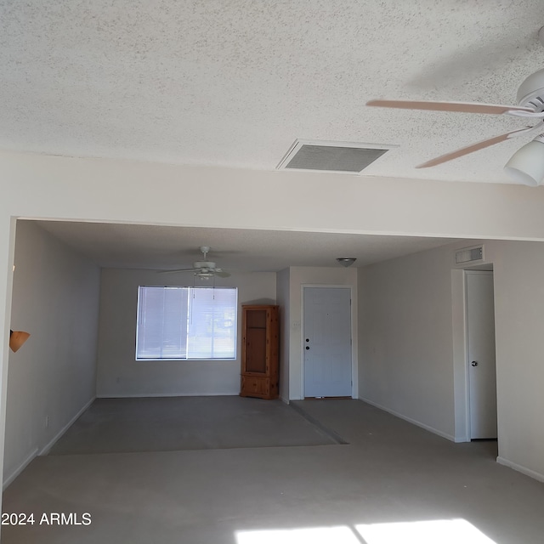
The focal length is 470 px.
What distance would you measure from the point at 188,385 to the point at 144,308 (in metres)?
1.64

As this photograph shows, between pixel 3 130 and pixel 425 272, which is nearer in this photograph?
pixel 3 130

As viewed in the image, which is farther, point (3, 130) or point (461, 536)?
point (461, 536)

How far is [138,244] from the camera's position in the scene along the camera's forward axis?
18.9ft

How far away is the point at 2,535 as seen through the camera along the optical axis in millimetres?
3076

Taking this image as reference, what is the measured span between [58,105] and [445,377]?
488 cm

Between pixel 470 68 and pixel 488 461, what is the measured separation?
409 centimetres

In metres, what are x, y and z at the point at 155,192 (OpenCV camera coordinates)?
(-0.71, -0.48, 2.85)

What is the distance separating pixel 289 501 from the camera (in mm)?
3676

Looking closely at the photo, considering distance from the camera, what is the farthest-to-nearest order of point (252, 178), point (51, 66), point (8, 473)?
1. point (8, 473)
2. point (252, 178)
3. point (51, 66)

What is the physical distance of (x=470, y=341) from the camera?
539 cm

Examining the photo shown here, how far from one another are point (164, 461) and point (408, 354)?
3.48 metres

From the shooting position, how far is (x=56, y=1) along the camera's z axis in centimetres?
143

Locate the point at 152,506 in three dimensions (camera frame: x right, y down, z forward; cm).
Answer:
(-90, 177, 355)

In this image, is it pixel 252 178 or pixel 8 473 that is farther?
pixel 8 473

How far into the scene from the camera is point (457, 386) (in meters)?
5.30

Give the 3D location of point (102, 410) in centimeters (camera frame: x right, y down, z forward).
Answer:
(-261, 213, 726)

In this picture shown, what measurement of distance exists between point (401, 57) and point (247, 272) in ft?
24.3

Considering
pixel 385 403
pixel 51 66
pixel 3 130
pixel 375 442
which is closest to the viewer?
pixel 51 66

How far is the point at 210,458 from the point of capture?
185 inches

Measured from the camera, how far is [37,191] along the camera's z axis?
269cm

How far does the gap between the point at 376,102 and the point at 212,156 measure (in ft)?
4.97

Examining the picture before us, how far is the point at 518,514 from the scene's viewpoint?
11.2 ft
